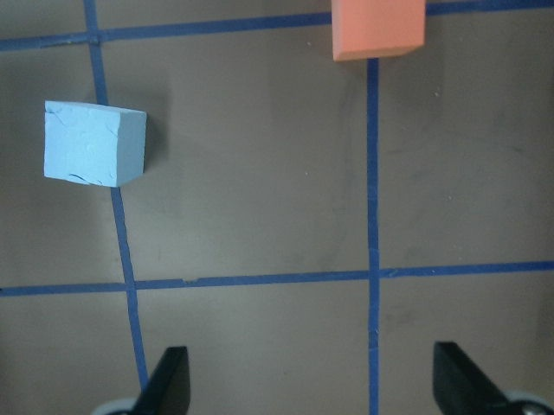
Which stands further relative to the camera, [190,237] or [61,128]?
[190,237]

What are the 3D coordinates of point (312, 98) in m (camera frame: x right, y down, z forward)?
(0.030, -0.096, 0.355)

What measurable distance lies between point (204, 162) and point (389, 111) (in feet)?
0.565

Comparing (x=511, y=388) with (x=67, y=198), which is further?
(x=511, y=388)

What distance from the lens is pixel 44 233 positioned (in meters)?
0.397

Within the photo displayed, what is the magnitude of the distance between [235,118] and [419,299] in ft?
0.814

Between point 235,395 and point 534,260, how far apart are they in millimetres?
331

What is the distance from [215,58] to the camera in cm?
35.0

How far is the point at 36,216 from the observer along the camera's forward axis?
0.393 meters

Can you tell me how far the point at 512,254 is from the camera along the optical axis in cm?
38.1

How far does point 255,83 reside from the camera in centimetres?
35.4

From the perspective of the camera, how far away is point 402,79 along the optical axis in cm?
34.8

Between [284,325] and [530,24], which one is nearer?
[530,24]

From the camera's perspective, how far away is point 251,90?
355 mm

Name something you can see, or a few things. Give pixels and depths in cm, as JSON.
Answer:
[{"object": "resting blue block", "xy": [93, 143], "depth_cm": 31.3}, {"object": "orange block", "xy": [378, 28], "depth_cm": 28.2}]

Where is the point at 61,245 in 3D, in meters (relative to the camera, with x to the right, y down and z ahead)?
(-0.216, 0.037, 0.399)

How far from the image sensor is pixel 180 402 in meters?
0.132

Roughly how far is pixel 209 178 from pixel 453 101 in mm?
228
